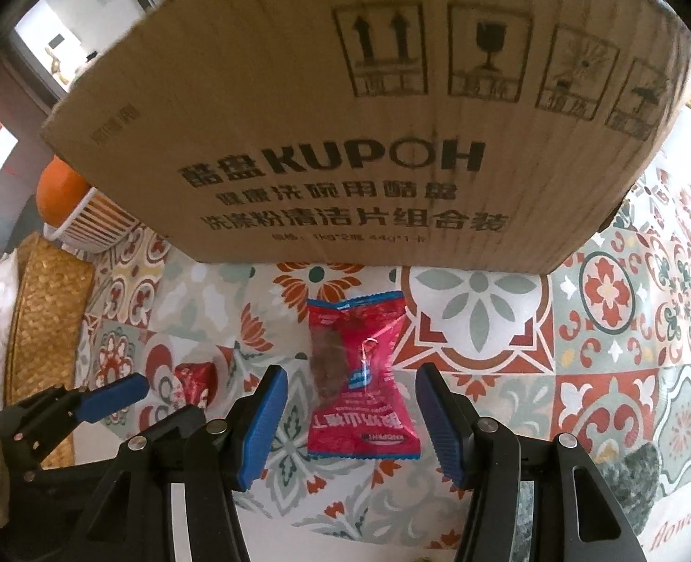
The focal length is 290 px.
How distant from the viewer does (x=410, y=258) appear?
0.14 m

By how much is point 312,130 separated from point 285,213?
4.9 centimetres

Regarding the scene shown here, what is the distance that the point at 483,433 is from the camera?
69 mm

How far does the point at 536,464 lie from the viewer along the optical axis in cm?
5.7

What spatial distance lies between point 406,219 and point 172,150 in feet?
0.30

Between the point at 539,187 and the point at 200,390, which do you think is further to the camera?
the point at 200,390

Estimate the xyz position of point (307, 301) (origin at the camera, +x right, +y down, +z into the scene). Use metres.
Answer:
(-0.020, 0.011, 0.150)

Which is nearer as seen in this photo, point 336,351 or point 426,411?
point 426,411

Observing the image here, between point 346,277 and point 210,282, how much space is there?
97 millimetres

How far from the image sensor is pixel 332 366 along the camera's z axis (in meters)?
0.12

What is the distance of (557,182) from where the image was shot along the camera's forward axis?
0.07 metres

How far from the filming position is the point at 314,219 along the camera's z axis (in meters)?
0.12

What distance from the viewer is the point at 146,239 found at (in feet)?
0.75

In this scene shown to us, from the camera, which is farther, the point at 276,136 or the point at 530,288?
the point at 530,288

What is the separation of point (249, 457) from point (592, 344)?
0.17 meters

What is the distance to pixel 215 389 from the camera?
15.6 centimetres

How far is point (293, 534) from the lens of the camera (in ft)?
0.37

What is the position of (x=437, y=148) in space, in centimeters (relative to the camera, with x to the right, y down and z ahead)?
(2.5, -3.7, 7.1)

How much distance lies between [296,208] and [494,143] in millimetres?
77

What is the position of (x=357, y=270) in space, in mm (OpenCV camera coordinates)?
(7, -6, 162)

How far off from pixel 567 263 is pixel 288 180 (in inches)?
6.27

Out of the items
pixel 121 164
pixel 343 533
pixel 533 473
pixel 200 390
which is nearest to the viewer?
pixel 533 473

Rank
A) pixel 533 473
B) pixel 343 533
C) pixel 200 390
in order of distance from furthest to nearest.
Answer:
pixel 200 390
pixel 343 533
pixel 533 473
